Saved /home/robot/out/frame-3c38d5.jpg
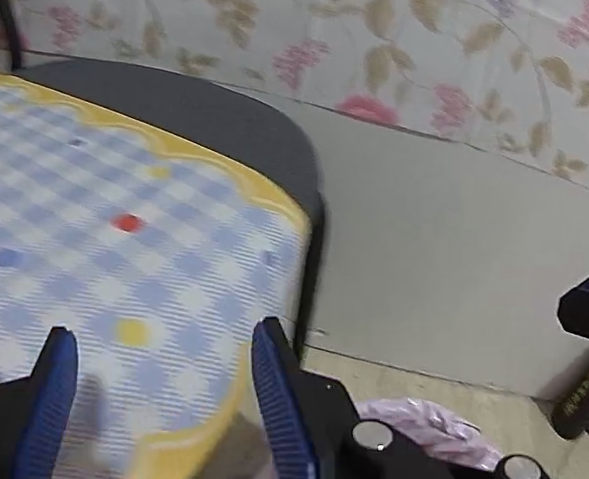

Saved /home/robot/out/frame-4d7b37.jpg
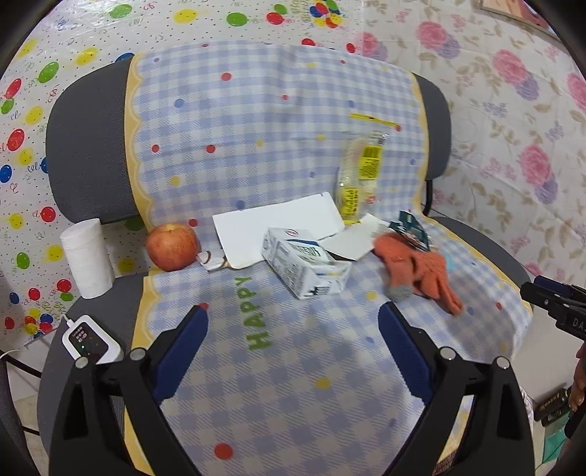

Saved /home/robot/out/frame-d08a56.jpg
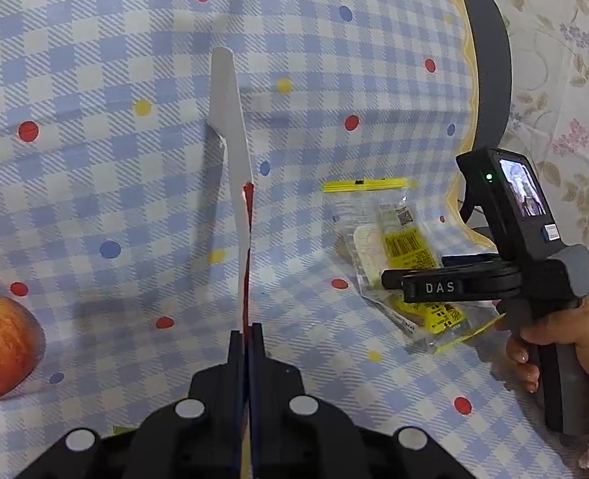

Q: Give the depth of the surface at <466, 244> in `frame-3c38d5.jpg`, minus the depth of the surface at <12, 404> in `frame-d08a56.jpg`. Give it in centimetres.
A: 55.0 cm
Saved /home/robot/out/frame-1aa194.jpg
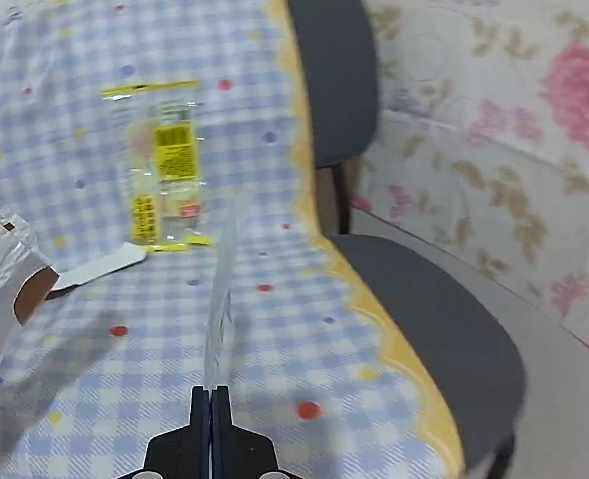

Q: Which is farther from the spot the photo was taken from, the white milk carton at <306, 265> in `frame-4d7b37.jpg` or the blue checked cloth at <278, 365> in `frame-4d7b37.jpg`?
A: the white milk carton
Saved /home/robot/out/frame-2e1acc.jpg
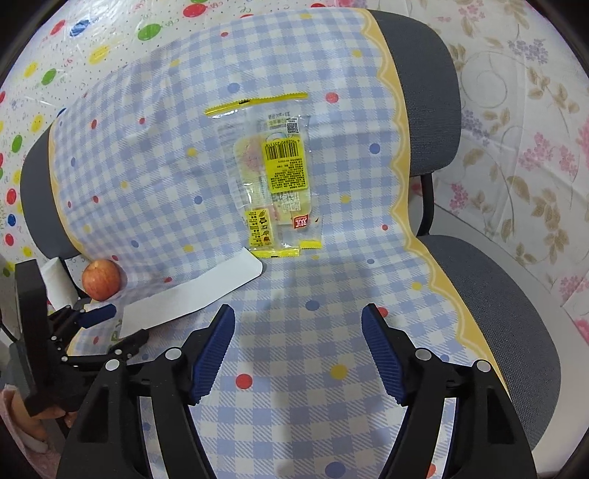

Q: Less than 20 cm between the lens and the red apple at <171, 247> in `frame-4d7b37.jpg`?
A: no
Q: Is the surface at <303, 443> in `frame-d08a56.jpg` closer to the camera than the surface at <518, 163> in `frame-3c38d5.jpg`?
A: yes
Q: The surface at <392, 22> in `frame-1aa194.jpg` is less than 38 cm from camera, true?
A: no
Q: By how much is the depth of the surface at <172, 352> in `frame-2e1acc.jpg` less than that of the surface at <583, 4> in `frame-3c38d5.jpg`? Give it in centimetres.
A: 42.4 cm
